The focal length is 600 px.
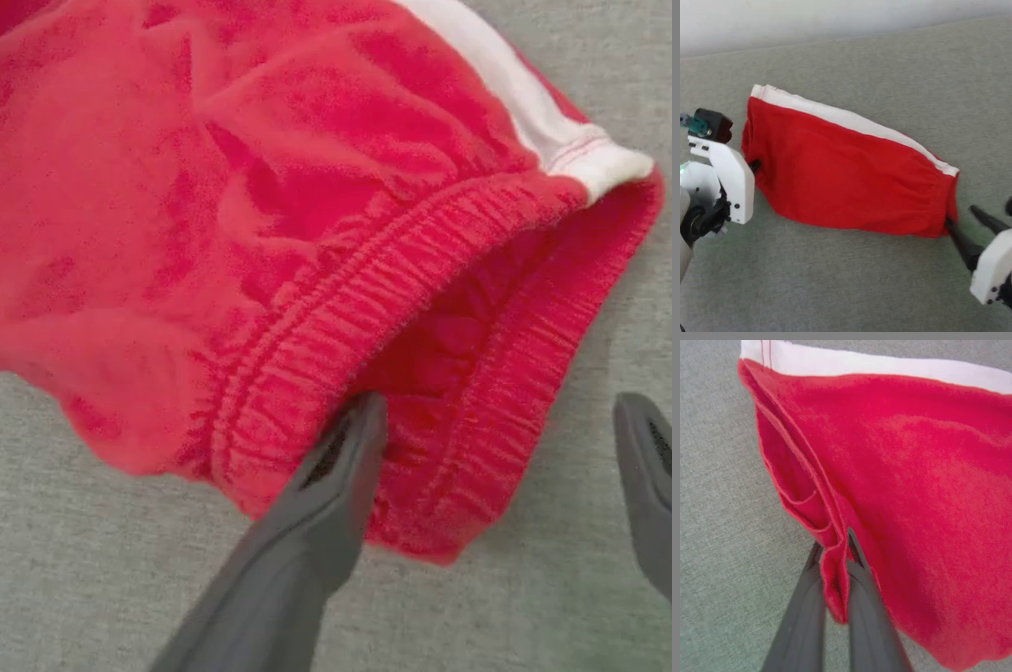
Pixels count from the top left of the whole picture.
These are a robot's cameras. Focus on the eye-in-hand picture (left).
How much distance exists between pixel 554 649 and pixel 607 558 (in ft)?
0.07

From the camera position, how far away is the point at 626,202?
0.410ft

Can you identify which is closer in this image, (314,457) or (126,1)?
(314,457)

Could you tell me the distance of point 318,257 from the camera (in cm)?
11.0

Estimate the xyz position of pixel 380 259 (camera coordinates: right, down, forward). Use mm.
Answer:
(8, -13, 105)

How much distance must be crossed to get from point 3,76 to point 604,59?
0.21 metres

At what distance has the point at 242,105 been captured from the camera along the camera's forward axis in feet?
0.46

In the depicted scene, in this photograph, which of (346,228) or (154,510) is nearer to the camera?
(346,228)

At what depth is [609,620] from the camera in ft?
0.35

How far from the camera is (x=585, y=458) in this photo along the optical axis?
11.7 cm

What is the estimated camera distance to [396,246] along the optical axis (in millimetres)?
106

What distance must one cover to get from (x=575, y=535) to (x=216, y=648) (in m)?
0.08

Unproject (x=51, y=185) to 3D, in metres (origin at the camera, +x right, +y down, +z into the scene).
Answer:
(-0.083, -0.045, 0.206)

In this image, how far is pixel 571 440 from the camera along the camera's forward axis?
0.393 feet

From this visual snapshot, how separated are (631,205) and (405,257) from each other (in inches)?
2.35

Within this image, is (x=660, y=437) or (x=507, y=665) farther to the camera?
(x=507, y=665)

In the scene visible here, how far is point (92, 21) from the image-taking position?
0.24 metres
